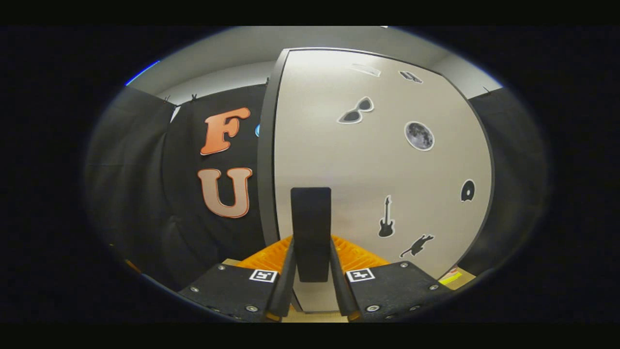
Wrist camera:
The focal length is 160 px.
Say the depth of the spot at [310, 276]. (Unit: mm)
Roughly 121 mm
What distance separates the spot at [188, 153] from the camera? (Unit: mm)
Roughly 671 mm
State how much farther from the camera the spot at [308, 182] is than the spot at [352, 251]. (Unit: mm)
Roughly 55 mm
Range to the spot at [271, 191]? (Unit: mm)
Roughly 159 mm
How far from the camera would you say the spot at [424, 193] is? (Unit: mm)
Roughly 155 mm
Could you estimate how far the spot at [191, 139] is from the camera? (Unit: mm)
Roughly 678 mm
The spot at [352, 251] is how far from the spot at [271, 191]? (Unit: mm)
Roughly 104 mm
